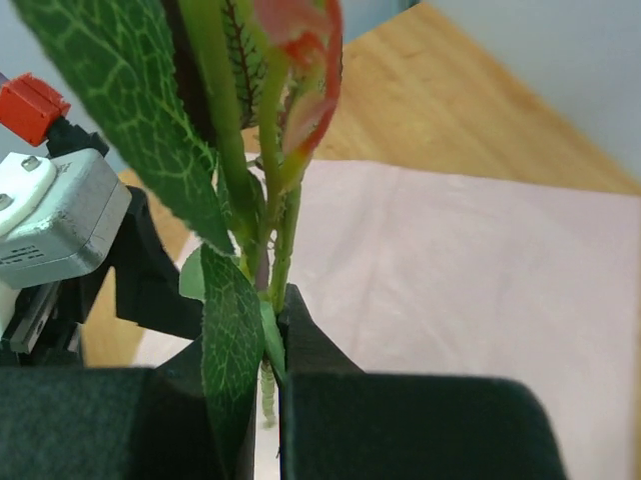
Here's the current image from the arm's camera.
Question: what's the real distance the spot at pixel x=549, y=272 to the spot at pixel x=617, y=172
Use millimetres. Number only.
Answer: 148

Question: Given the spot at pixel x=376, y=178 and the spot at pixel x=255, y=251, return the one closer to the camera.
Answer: spot at pixel x=255, y=251

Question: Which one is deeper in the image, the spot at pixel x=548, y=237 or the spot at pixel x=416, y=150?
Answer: spot at pixel x=416, y=150

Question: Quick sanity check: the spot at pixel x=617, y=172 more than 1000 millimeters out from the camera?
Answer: nope

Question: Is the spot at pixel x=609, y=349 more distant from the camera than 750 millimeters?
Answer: nope

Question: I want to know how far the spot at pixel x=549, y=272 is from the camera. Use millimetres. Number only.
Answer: 477

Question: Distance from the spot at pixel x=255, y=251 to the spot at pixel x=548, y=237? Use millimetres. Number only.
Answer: 479

